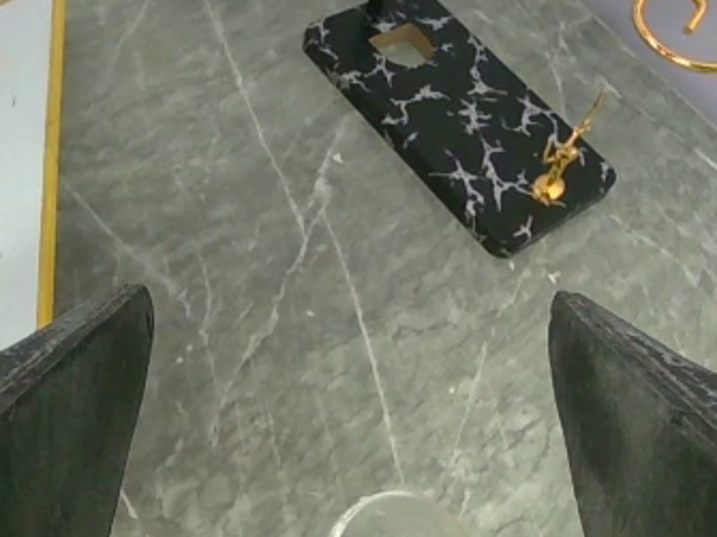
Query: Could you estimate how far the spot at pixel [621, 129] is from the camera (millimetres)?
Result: 737 mm.
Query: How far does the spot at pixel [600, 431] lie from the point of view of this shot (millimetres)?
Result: 123 mm.
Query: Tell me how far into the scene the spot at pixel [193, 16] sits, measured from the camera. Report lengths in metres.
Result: 0.70 m.
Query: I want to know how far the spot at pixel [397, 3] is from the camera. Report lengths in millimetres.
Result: 739 mm.
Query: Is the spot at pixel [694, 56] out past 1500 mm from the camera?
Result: No.
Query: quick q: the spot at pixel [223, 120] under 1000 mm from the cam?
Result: Yes.
